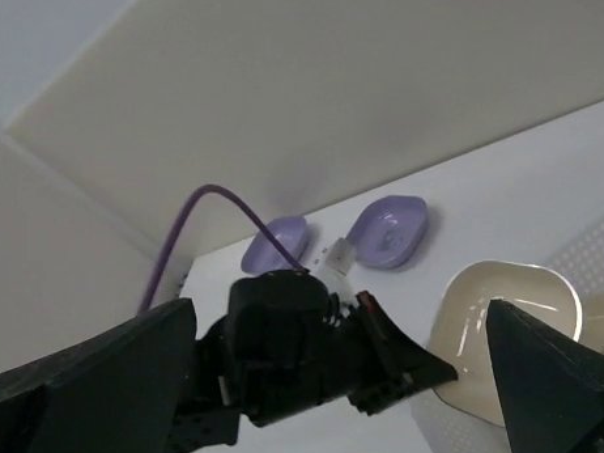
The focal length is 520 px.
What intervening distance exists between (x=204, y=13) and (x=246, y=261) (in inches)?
18.31

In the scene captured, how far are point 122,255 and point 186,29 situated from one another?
559 mm

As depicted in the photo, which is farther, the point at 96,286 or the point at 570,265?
the point at 96,286

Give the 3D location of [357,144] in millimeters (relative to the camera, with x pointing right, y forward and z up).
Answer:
(103, 942, 149)

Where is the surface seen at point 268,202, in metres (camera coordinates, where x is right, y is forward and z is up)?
(-0.067, 1.092, 0.050)

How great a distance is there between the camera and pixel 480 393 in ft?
1.55

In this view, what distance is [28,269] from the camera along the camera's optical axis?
1.02m

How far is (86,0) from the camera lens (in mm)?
875

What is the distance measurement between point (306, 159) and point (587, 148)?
491 millimetres

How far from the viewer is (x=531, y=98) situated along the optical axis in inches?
31.76

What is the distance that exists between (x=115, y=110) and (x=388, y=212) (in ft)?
1.77

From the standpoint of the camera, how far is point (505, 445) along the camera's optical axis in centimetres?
52.8

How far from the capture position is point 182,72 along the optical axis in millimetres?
907

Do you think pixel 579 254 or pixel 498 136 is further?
pixel 498 136

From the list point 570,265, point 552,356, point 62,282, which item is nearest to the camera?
point 552,356

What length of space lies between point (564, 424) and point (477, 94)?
813mm

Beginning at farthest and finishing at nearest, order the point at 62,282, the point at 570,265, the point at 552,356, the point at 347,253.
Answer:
the point at 62,282 > the point at 570,265 > the point at 347,253 > the point at 552,356

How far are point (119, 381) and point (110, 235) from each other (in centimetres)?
115.1

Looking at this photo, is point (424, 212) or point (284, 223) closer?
point (424, 212)

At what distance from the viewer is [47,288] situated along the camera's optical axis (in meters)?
1.04

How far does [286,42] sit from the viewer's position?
82.7cm

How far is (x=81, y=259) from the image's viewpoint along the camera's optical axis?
3.657 ft

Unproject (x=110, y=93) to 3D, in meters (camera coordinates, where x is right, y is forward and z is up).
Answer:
(-0.341, 0.969, 0.238)
